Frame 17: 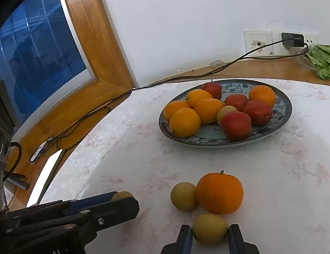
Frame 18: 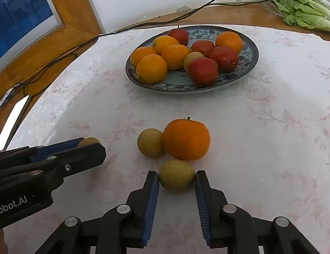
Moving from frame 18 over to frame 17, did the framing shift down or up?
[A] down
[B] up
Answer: B
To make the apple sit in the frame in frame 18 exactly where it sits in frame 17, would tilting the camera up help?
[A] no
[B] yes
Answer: B
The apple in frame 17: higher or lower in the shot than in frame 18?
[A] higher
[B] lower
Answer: B
